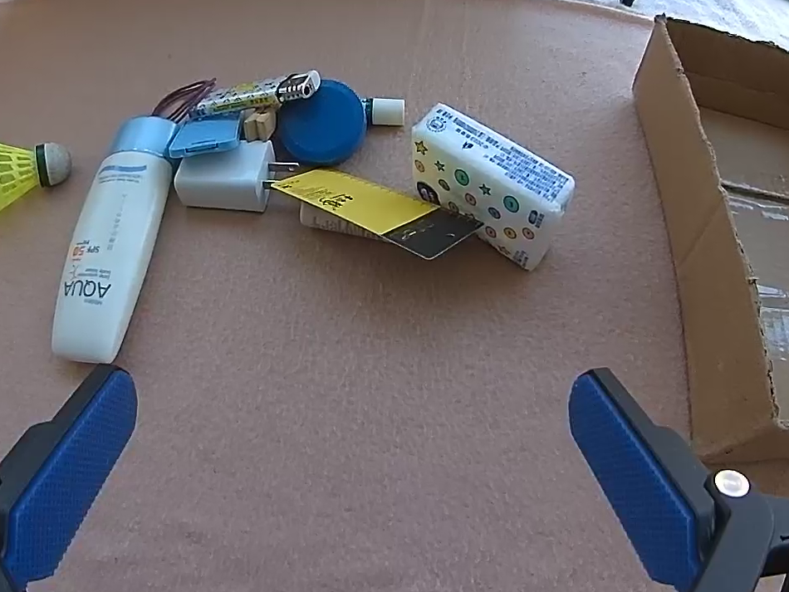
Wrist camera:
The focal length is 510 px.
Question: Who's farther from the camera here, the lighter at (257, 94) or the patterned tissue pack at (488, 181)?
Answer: The lighter.

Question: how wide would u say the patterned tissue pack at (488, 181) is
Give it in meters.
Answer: 0.041 m.

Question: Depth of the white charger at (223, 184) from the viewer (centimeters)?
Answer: 25.6 cm.

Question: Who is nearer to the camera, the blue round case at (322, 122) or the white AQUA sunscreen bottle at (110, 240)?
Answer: The white AQUA sunscreen bottle.

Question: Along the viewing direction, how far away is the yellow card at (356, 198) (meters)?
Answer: 0.242 m.

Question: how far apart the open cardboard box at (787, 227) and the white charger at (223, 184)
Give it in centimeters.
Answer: 34.3 cm.

